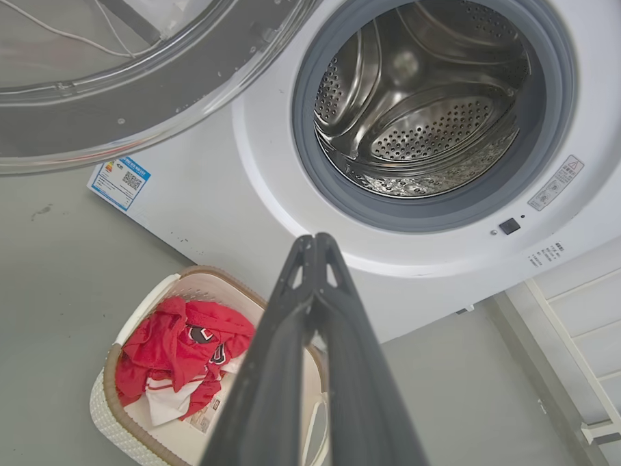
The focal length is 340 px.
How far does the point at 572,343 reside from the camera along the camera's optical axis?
157.5 centimetres

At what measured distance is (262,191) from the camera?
516 mm

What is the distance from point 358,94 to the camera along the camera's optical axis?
30.34 inches

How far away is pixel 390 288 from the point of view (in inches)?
22.87

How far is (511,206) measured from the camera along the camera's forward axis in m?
0.470

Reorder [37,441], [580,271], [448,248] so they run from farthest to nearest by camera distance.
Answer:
[580,271] → [448,248] → [37,441]

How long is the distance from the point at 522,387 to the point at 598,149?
4.666ft

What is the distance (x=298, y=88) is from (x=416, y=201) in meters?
0.260

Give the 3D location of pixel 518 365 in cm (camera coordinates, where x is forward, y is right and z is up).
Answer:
(154.5, 97.8, -62.4)

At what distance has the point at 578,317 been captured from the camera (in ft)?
5.168

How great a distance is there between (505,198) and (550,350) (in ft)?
5.452

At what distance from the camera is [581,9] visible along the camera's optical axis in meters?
0.318

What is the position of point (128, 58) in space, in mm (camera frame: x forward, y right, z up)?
(262, -144, 139)

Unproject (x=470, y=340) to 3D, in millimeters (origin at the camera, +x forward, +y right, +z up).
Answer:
(1345, 648, -436)

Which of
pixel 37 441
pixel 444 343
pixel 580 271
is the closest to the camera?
pixel 37 441

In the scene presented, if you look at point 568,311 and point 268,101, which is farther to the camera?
point 568,311

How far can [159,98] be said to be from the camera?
10.82 inches

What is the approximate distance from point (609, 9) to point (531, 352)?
169.7 centimetres

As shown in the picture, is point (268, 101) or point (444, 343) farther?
point (444, 343)

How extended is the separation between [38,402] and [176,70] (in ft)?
1.405

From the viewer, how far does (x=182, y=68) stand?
0.271 m

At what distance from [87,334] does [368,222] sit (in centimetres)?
44.1

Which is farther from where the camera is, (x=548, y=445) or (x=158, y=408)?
(x=548, y=445)
